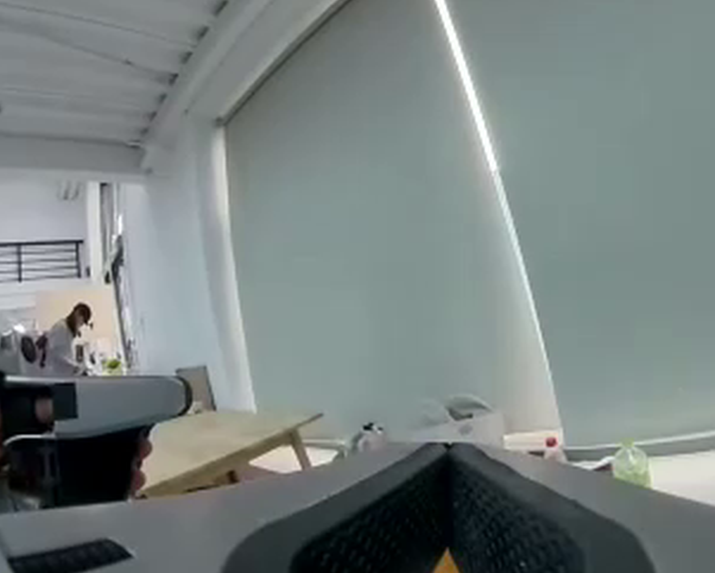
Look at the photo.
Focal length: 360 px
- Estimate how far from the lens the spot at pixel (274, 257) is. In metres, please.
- 2.011 m.
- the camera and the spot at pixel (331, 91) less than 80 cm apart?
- Nope.
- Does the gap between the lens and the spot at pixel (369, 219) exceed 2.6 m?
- Nope.
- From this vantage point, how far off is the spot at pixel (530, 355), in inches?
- 43.2 in.
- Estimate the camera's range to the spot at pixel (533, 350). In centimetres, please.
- 108.8 cm.
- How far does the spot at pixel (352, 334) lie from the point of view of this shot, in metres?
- 1.646 m.
